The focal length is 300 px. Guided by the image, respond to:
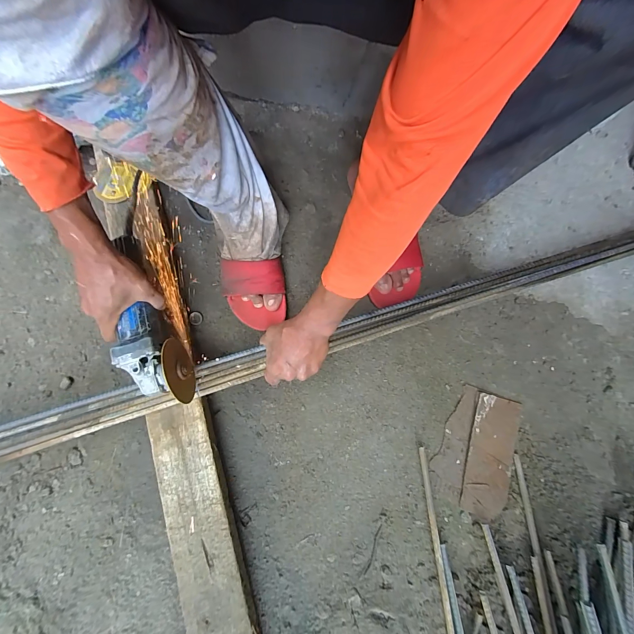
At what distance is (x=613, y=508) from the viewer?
495mm

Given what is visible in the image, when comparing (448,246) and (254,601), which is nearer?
(254,601)

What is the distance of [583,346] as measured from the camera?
545 mm

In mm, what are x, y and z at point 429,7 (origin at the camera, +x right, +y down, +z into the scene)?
(67, -183, 176)

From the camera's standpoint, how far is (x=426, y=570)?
0.492m

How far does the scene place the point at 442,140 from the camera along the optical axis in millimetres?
225

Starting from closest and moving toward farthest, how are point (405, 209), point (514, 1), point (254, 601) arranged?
point (514, 1)
point (405, 209)
point (254, 601)

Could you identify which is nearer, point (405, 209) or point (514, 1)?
point (514, 1)

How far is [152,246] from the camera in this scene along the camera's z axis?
1.665ft

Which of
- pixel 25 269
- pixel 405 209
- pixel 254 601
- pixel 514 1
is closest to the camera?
pixel 514 1

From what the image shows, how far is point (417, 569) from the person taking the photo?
0.493 m

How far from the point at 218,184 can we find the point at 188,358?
269 mm

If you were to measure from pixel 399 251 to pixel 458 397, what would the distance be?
1.161ft

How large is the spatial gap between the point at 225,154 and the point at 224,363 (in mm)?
307

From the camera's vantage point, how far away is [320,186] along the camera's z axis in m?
0.615

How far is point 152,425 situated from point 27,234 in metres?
0.450

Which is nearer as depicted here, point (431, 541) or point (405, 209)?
point (405, 209)

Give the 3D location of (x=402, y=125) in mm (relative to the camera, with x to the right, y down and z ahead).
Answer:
(65, -146, 227)

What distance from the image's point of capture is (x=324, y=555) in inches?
19.58

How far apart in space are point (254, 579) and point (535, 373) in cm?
60.3

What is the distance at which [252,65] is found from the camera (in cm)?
54.9

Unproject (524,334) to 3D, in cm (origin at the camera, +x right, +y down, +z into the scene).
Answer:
(39.3, 3.4, 56.4)

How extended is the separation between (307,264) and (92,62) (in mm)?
436
